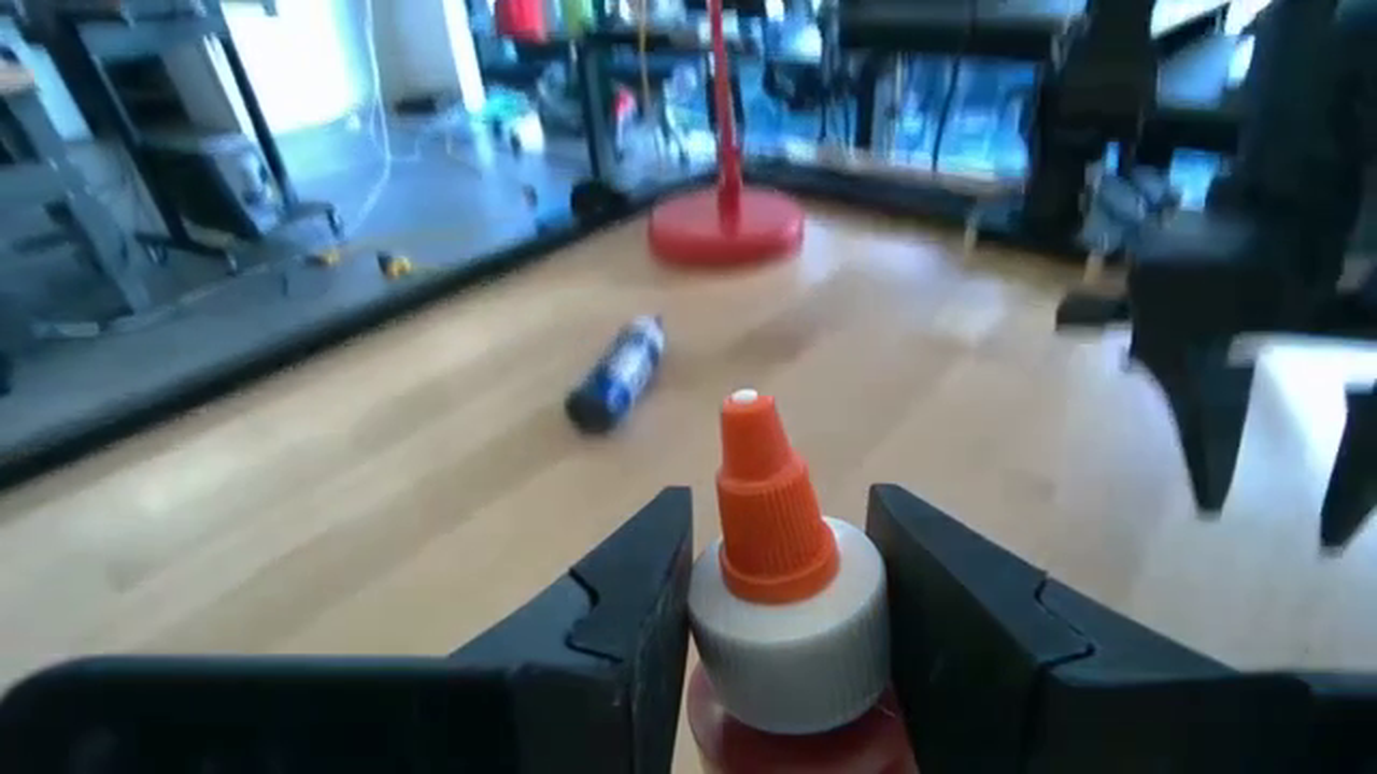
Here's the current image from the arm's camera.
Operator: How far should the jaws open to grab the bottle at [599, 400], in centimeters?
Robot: 3 centimeters.
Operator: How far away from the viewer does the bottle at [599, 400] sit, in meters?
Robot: 0.41 meters.
